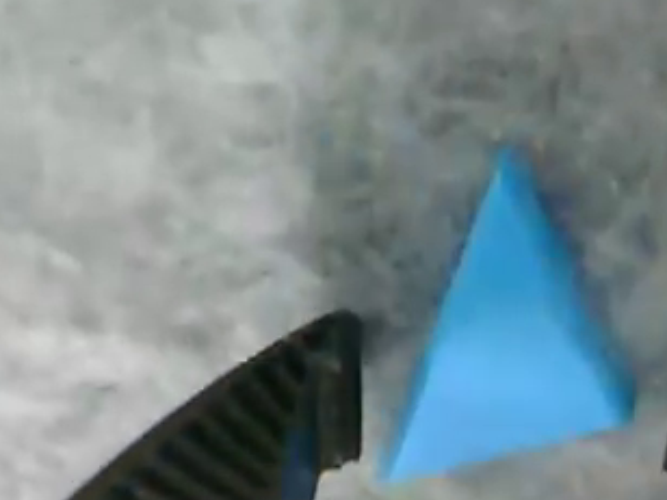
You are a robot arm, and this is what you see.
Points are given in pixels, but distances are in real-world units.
The spot at [126, 356] from the spot at [193, 27], distance?
4.9 centimetres

What depth does the camera see the spot at [191, 109] at?
10.2 centimetres

What's the distance to the spot at [126, 356] from the camera position?
12.8 centimetres

